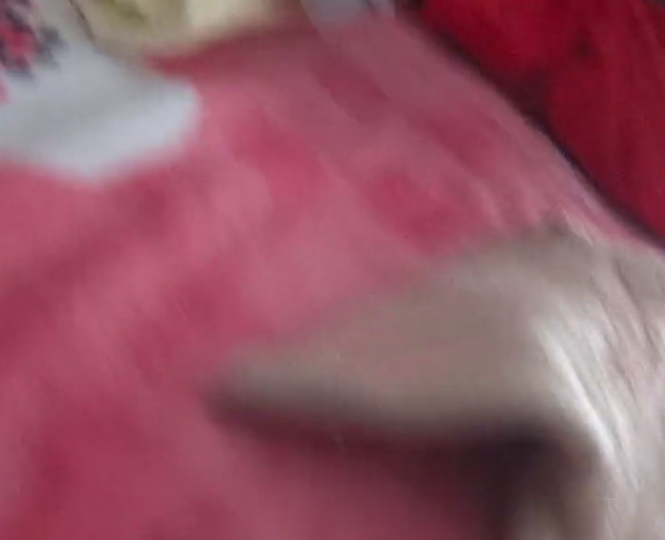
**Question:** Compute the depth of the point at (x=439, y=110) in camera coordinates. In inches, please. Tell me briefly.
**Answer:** The depth of the point at (x=439, y=110) is 15.2 inches.

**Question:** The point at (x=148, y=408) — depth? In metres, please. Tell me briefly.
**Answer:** The range from the camera to the point at (x=148, y=408) is 0.166 metres.

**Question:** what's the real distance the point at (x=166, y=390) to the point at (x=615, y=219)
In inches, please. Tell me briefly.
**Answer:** The point at (x=166, y=390) and the point at (x=615, y=219) sit about 14.8 inches from each other.

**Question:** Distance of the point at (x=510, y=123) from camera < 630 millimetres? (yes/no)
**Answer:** yes

